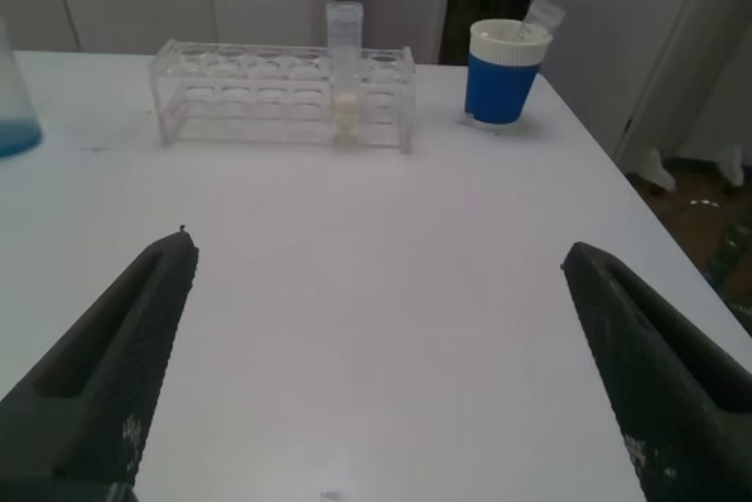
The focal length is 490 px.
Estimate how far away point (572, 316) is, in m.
0.309
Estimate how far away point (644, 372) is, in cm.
8.8
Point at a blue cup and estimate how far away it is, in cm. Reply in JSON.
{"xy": [508, 44], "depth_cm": 44.3}
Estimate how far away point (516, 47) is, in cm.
44.6
